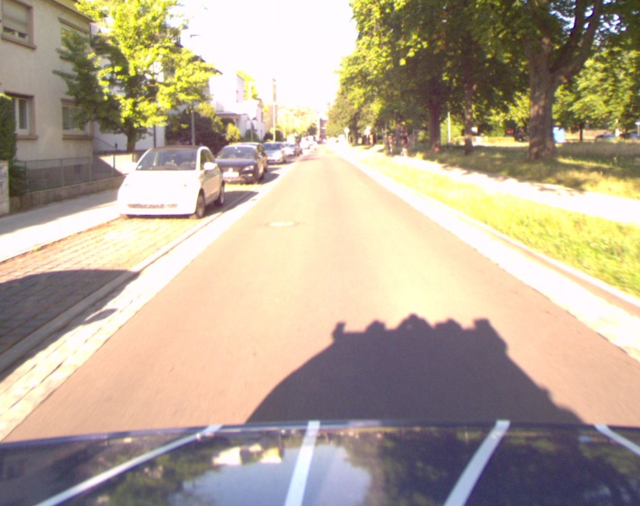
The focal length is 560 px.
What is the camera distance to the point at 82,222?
37.8ft

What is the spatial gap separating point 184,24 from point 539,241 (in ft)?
56.9

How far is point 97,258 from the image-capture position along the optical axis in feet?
27.4

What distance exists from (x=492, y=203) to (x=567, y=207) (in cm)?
143

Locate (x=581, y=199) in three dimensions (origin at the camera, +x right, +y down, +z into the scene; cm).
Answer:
(577, -122, 1237)

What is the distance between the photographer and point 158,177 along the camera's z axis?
11169 millimetres

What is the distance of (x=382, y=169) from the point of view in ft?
82.3

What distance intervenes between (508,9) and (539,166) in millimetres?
6881

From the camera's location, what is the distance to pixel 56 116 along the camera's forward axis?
19.9 metres

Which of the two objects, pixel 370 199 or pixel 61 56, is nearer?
pixel 370 199

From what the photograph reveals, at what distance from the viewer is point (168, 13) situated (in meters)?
21.2

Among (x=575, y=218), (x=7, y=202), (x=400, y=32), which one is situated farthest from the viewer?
(x=400, y=32)

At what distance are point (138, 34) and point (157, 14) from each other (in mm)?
1805

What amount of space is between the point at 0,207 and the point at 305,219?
20.0ft

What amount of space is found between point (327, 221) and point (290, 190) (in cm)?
773

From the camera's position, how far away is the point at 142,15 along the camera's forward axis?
1871cm

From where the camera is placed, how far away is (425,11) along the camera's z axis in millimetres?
25281

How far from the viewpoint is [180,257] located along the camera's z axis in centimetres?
847

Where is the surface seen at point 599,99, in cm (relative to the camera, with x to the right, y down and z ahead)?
(3176, -1745, 6153)

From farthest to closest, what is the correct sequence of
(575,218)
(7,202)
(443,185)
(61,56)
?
1. (61,56)
2. (443,185)
3. (7,202)
4. (575,218)

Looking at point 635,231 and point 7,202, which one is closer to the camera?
point 635,231

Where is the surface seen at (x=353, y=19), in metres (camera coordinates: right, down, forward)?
(1.46, -10.18, 23.00)

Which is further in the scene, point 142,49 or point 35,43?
point 142,49
